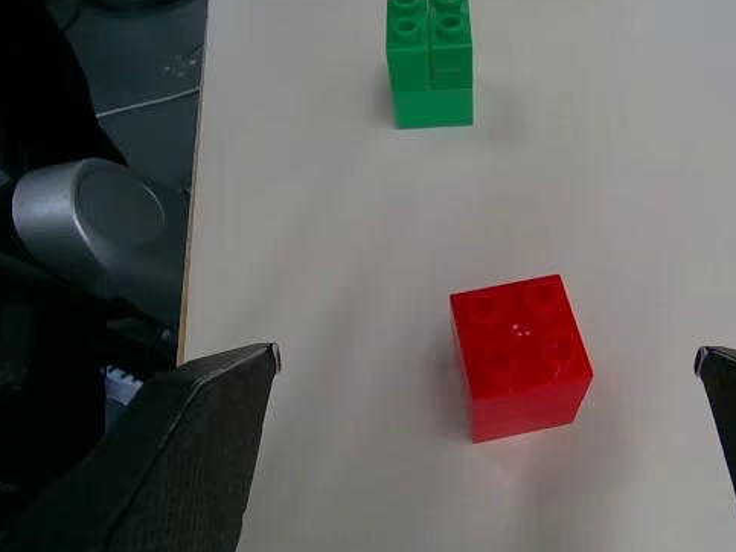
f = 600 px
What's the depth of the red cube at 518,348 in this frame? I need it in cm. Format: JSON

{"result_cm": 14.8}

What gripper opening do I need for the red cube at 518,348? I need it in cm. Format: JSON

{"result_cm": 3.0}

